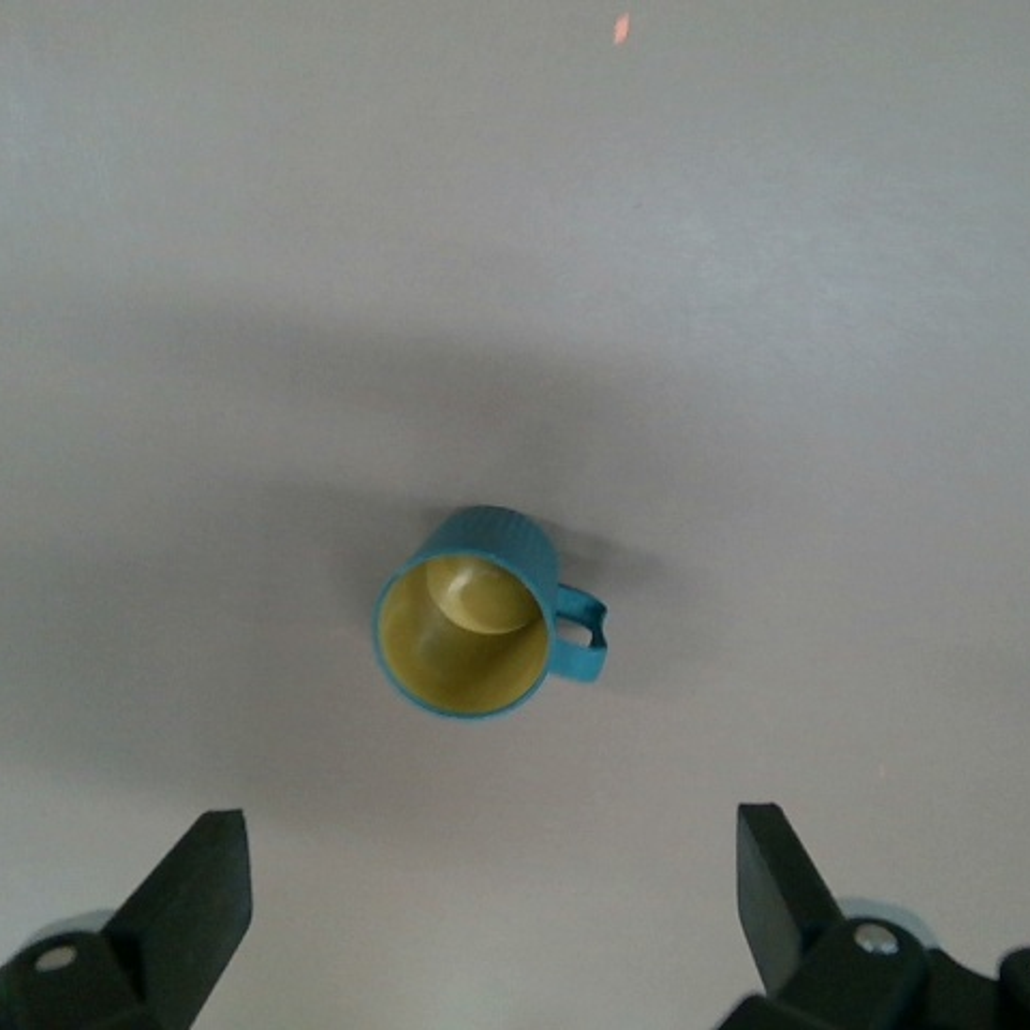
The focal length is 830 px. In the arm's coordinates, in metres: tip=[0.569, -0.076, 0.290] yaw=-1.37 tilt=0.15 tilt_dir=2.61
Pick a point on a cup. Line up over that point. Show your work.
Cup: at (475, 614)
Spot straight below the gripper: (575, 508)
Gap right in the picture ≈ -0.055 m
Gap up in the picture ≈ -0.060 m
Picture right, in the arm's axes = (cos(yaw), sin(yaw)) = (cos(-1.37), sin(-1.37)) = (0.199, -0.980)
Picture up, in the arm's axes = (-sin(yaw), cos(yaw)) = (0.980, 0.199)
Move = gap right × picture right + gap up × picture up = -0.055 × (0.199, -0.980) + (-0.060) × (0.980, 0.199) = (-0.070, 0.042) m
Goal = tip + move = (0.569, -0.076) + (-0.070, 0.042) = (0.499, -0.034) m
Distance to move = √((-0.070)² + 0.042²) = 0.082 m
Lined up to begin with (within 0.02 m)? 0.082 ≥ 0.02, so no
